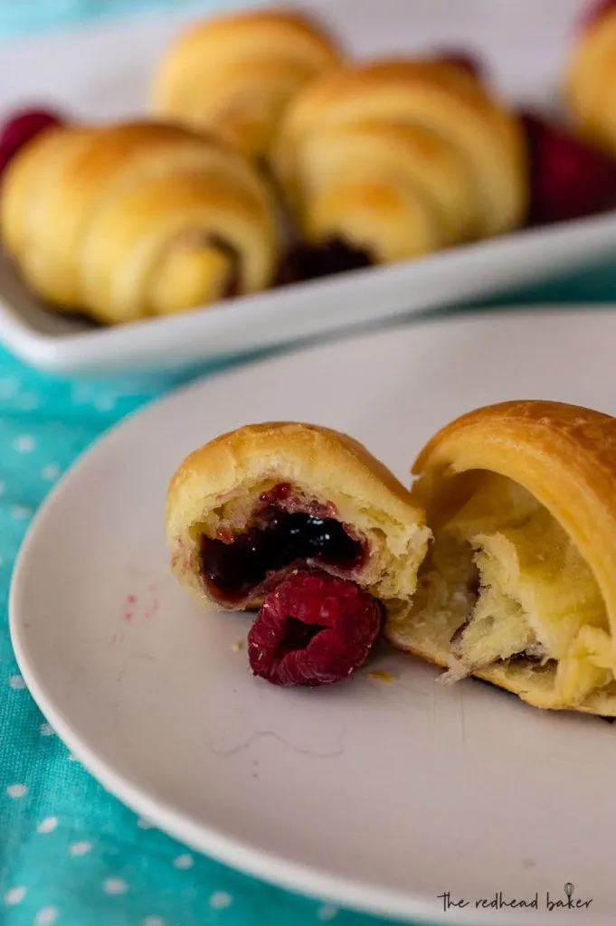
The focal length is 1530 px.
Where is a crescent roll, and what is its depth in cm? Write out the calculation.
Pixel: (290, 516)
Endpoints: (167, 509), (425, 526)
Apparent span = sqrt((425 - 167)**2 + (526 - 509)**2) = 259 px
Actual span ~ 4.1 cm
Depth = focal length * actual span / apparent span = 1530 * 4.1 / 259 = 24.2 cm
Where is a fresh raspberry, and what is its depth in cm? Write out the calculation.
Pixel: (313, 630)
Endpoints: (249, 659), (377, 601)
Apparent span = sqrt((377 - 249)**2 + (659 - 601)**2) = 141 px
Actual span ~ 2.2 cm
Depth = focal length * actual span / apparent span = 1530 * 2.2 / 141 = 23.9 cm
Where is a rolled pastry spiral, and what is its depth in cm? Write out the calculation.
Pixel: (402, 159)
Endpoints: (274, 148), (525, 168)
Apparent span = sqrt((525 - 274)**2 + (168 - 148)**2) = 252 px
Actual span ~ 5.9 cm
Depth = focal length * actual span / apparent span = 1530 * 5.9 / 252 = 35.8 cm
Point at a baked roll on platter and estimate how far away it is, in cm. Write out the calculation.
Pixel: (242, 74)
Endpoints: (154, 111), (332, 37)
Apparent span = sqrt((332 - 154)**2 + (111 - 37)**2) = 193 px
Actual span ~ 5.3 cm
Depth = focal length * actual span / apparent span = 1530 * 5.3 / 193 = 42.0 cm
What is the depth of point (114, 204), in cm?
33.7
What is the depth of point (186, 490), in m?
0.246
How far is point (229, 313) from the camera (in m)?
0.315
